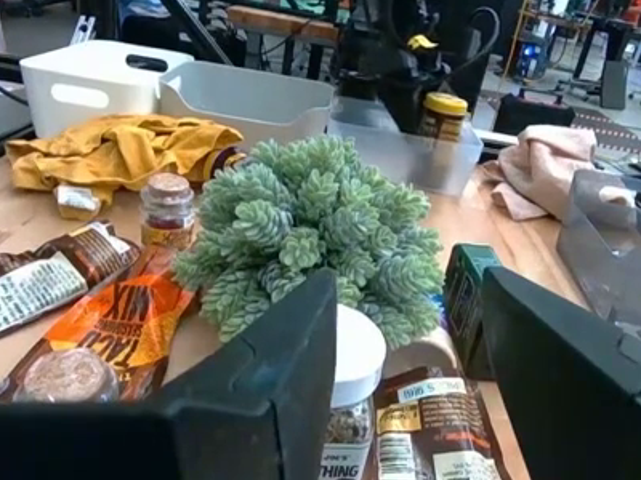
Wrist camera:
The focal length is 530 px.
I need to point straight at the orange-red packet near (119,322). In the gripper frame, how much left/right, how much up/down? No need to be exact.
15 cm left and 12 cm down

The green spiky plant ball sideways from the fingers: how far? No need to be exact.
3 cm left

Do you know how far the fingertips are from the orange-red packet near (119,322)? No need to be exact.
26 cm

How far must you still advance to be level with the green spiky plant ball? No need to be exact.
15 cm

